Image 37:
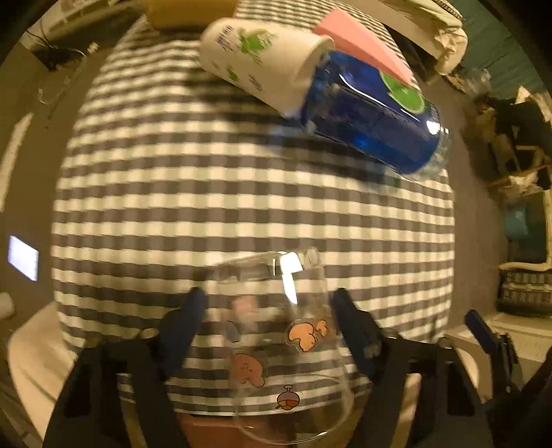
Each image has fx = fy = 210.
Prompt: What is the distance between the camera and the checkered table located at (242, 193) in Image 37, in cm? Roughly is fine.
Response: 14 cm.

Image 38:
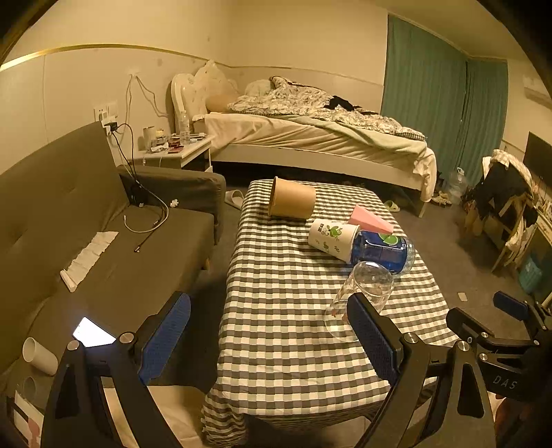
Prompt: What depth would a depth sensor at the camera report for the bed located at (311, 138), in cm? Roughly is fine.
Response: 135 cm.

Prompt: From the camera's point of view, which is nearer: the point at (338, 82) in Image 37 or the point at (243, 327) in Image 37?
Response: The point at (338, 82) in Image 37.

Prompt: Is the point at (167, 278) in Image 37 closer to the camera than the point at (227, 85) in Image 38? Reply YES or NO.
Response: YES.

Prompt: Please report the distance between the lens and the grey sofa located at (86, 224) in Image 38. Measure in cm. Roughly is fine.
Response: 62 cm.

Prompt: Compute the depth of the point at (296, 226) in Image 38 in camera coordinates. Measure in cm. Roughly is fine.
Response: 45 cm.

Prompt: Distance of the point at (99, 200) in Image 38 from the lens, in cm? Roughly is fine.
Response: 68 cm.

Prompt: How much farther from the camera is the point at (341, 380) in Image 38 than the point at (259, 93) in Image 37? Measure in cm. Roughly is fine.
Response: 9 cm.

